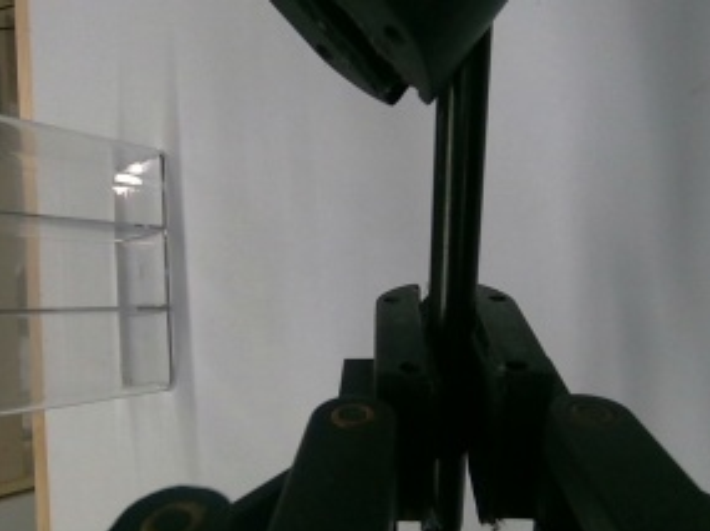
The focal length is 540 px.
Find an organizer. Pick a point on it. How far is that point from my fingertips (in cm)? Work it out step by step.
Where the fingertips would meet: pixel (433, 329), depth ≈ 11.2 cm
Organizer: pixel (28, 300), depth ≈ 22.8 cm
Forward = object depth − fingertip depth = 22.8 − 11.2 = 11.6 cm
Right of the fingertips ≈ -16.1 cm
Down from the fingertips ≈ -0.6 cm
Distance = √(forward² + right² + down²) = √(11.6² + (-16.1)² + (-0.6)²) = 19.9 cm
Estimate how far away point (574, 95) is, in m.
0.15
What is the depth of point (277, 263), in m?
0.23
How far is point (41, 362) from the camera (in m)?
0.23
